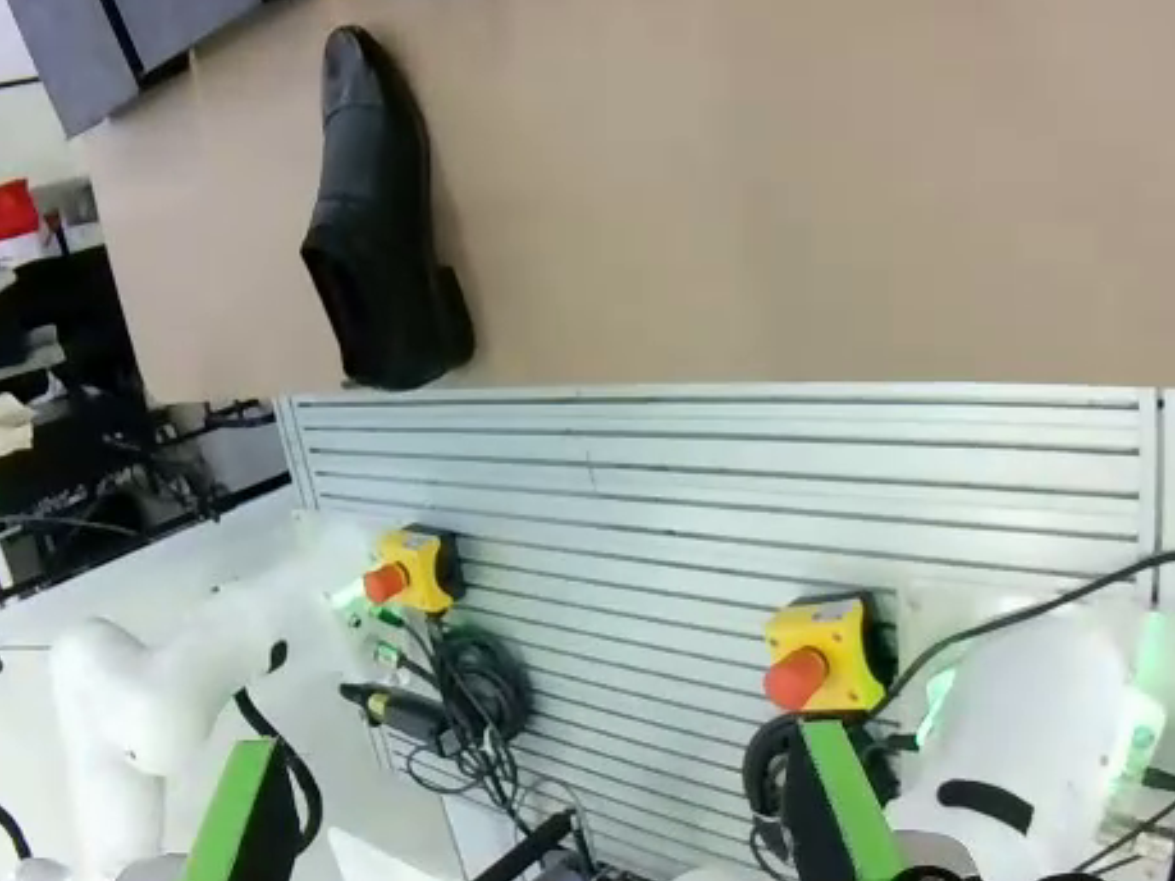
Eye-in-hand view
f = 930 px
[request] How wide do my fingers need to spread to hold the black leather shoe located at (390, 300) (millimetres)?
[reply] approx. 88 millimetres
